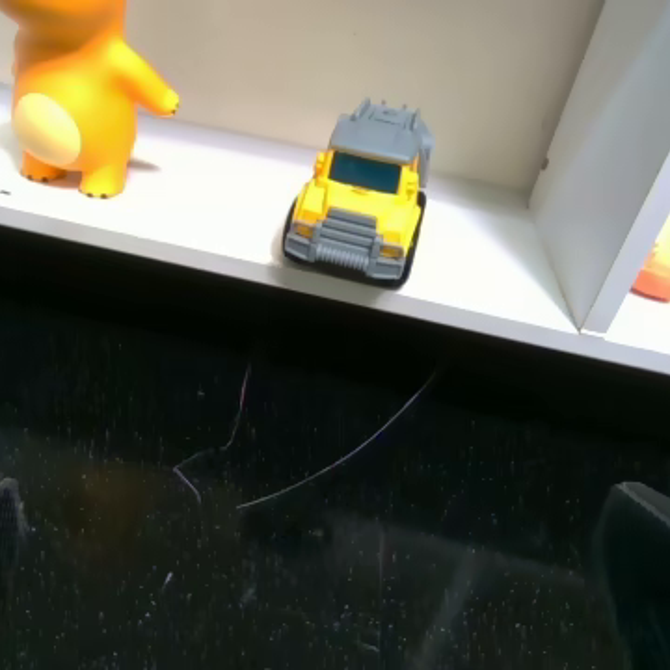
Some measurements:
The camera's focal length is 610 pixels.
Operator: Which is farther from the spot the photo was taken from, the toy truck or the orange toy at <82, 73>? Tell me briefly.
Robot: My answer is the orange toy.
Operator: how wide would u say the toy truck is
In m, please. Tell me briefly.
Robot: The toy truck: about 0.052 meters.
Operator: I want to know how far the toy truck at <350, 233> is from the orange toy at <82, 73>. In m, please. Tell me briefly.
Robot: Roughly 0.162 meters in a straight line.
